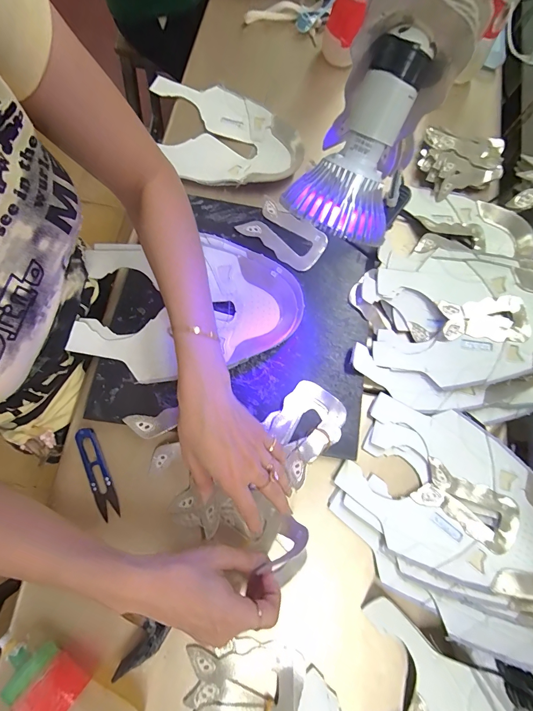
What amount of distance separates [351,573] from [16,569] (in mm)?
328

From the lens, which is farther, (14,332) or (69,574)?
(69,574)

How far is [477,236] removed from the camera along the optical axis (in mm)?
485

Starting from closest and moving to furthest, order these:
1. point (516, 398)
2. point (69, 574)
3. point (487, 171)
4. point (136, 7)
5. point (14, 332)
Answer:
point (14, 332) → point (69, 574) → point (516, 398) → point (487, 171) → point (136, 7)

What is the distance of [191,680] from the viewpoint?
32.6 cm

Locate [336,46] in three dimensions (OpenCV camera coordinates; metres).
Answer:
(0.110, -0.489, 0.518)

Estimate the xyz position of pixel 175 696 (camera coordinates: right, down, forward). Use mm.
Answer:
(-90, 336, 323)

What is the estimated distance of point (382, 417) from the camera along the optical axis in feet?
1.327

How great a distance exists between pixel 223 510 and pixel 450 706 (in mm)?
292

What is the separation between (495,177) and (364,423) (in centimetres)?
42.9

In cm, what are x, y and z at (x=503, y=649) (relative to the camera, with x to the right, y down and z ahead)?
(22.3, 27.7, 30.8)

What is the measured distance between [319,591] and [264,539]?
87 millimetres

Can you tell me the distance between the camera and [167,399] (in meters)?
0.367

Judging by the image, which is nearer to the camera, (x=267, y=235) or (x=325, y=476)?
(x=325, y=476)

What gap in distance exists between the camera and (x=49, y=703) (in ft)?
0.898

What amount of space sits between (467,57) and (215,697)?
1.849 feet

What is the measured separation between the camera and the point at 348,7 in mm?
464

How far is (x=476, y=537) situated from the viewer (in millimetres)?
365

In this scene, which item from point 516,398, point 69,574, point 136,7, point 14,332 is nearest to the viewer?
point 14,332

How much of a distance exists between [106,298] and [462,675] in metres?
0.555

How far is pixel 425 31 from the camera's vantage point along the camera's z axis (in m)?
0.198

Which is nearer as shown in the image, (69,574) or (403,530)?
(69,574)

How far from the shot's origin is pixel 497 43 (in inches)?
21.27
